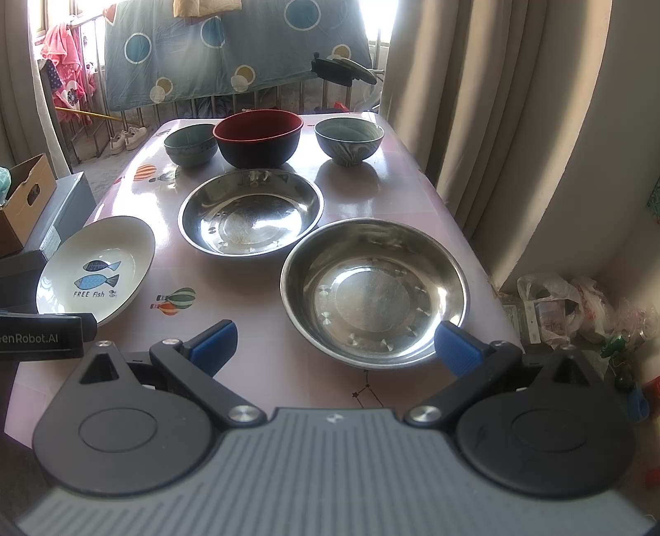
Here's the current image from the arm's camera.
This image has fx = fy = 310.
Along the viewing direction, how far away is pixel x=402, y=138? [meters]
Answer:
0.87
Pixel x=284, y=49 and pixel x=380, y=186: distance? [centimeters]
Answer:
155
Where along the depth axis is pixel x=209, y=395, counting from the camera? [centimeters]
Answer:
6
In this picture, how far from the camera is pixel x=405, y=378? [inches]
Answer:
10
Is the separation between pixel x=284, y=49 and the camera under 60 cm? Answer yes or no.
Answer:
No.
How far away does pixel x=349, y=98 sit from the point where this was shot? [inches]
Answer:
71
